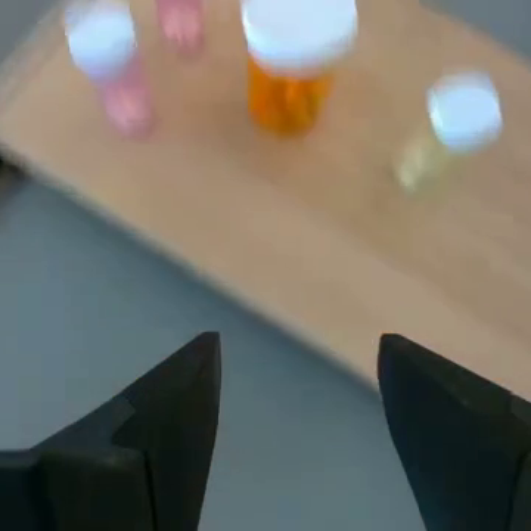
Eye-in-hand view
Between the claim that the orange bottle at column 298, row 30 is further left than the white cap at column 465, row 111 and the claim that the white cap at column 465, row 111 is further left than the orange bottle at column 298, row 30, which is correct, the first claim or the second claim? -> the first claim
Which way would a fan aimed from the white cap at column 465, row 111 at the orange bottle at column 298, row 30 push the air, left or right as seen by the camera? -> left
